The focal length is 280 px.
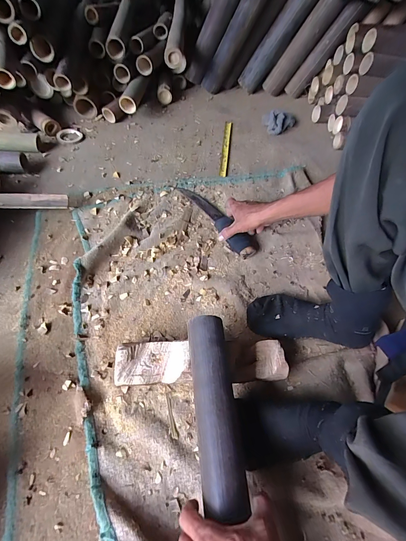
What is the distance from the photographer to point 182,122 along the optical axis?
3.144 ft

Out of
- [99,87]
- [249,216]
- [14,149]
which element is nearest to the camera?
[249,216]

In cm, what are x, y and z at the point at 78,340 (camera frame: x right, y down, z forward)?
(-23.9, 13.5, 54.4)

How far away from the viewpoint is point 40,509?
1.356 ft

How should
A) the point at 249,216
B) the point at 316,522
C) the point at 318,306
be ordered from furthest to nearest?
1. the point at 249,216
2. the point at 318,306
3. the point at 316,522

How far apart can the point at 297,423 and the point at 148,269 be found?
16.31 inches

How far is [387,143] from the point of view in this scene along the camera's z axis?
0.883 ft

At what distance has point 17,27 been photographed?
65.3 cm

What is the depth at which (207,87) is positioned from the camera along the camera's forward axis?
1.059m

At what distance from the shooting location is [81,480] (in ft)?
1.431

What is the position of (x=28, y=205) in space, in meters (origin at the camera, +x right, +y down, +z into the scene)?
(-0.412, -0.154, 0.670)

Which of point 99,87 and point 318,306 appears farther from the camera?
point 99,87

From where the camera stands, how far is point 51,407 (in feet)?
1.595

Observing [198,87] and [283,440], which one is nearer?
[283,440]

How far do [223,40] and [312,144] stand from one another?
459 mm

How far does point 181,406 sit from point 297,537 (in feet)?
0.817

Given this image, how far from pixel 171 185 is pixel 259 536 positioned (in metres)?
0.731

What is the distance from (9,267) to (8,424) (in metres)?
0.324

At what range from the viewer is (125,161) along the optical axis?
0.847 m

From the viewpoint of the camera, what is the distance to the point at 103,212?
0.725m

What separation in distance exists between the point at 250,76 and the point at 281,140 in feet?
1.038

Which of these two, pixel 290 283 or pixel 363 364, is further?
pixel 290 283

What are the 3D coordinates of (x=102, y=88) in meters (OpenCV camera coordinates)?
(-0.327, -0.595, 0.924)
